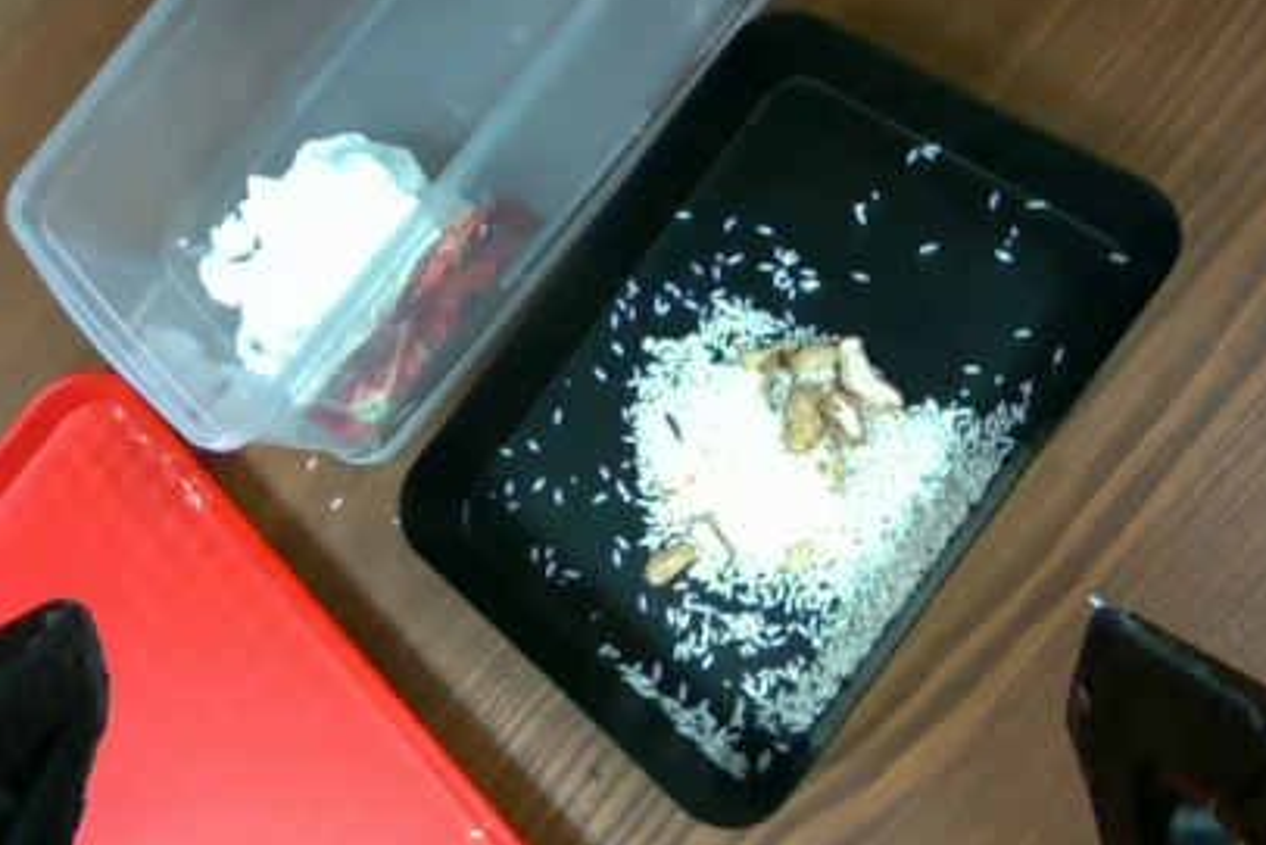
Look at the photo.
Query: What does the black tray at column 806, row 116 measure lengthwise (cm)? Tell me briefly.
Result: 27.3 cm.
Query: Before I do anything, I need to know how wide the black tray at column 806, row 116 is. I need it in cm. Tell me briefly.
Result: It's about 19.0 cm across.
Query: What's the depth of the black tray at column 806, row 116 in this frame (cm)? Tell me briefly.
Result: It's about 43.5 cm away.
